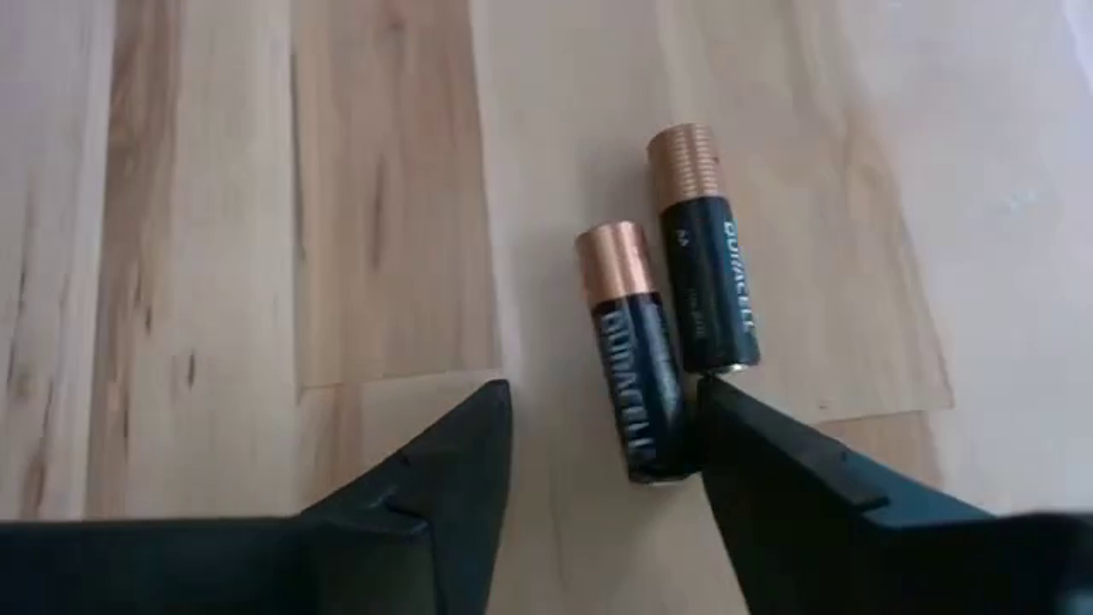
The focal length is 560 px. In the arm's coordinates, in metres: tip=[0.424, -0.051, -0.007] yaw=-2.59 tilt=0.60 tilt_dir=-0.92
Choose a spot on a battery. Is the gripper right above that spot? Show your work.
Battery: at (711, 298)
Where the gripper would land: (610, 401)
Gap right in the image ≈ 0.017 m
Gap up in the image ≈ 0.016 m
Image right, in the arm's axes = (cos(yaw), sin(yaw)) = (cos(-2.59), sin(-2.59)) = (-0.852, -0.524)
Image up, in the arm's axes = (-sin(yaw), cos(yaw)) = (0.524, -0.852)
Move = gap right × image right + gap up × image up = 0.017 × (-0.852, -0.524) + 0.016 × (0.524, -0.852) = (-0.006, -0.023) m
Goal = tip + move = (0.424, -0.051) + (-0.006, -0.023) = (0.418, -0.074) m
Length of the move = √((-0.006)² + (-0.023)²) = 0.024 m
Lined up (within 0.02 m)? 0.024 ≥ 0.02, so no
